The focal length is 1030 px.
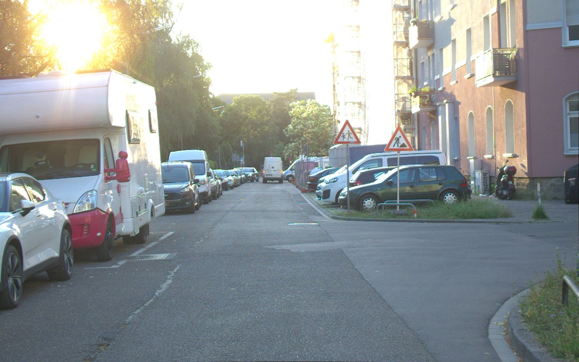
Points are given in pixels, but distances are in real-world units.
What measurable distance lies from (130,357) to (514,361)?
3085 millimetres

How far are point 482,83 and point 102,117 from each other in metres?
29.4

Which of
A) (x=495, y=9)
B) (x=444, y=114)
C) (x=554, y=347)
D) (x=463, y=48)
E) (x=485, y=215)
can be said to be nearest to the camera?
(x=554, y=347)

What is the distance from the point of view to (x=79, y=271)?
14148mm

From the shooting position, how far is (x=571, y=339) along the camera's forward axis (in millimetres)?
8224

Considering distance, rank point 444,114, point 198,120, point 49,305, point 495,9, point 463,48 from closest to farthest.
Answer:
point 49,305 < point 495,9 < point 463,48 < point 444,114 < point 198,120

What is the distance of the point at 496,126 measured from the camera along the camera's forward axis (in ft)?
136

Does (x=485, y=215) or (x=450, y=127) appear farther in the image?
(x=450, y=127)

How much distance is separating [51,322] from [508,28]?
3033 cm

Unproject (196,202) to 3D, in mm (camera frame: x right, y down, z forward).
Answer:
(-3058, 844, 34722)

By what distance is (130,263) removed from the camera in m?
16.7

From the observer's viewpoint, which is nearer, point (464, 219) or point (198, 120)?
point (464, 219)

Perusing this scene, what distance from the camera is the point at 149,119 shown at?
66.5 feet

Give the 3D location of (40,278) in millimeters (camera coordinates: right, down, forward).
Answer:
(-2944, 1198, 12321)

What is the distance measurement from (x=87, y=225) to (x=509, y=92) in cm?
2530

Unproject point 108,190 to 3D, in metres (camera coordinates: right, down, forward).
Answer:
(-2.85, 0.20, 16.42)

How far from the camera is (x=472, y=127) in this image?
46.4m

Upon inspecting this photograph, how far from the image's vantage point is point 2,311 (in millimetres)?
10963

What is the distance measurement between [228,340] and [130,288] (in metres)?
4.43

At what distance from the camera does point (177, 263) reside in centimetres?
1646

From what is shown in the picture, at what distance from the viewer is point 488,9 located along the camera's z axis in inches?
1649

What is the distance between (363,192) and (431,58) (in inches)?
1102

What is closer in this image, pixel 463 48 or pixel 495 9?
pixel 495 9
